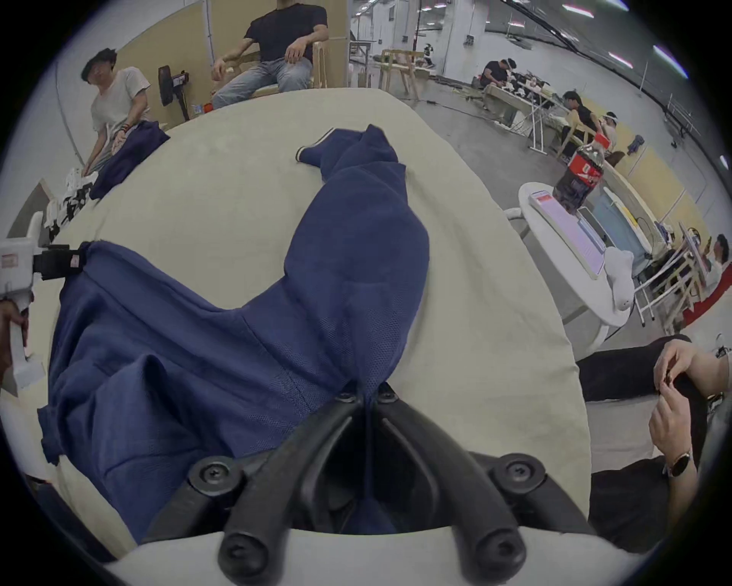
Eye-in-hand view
Prompt: Which is farther from the spot the photo was taken from, the surface at <510, 168> or the surface at <336, 253>? Tell me briefly.
Response: My answer is the surface at <510, 168>.

Prompt: What's the camera's distance to the surface at <525, 367> (m)? Tell me briefly.
Response: Roughly 0.124 metres from the viewpoint.

Prompt: Compared with the surface at <381, 102>, is the surface at <420, 310> closer to the camera?
Response: Yep.

Prompt: Find the depth of the surface at <496, 364>. Measure in m. Tell me briefly.
Response: Depth: 0.126 metres.

Prompt: how far away is the surface at <369, 285> from the camera in this shot
Measure in m. Tell me briefly.
Response: Approximately 0.131 metres.

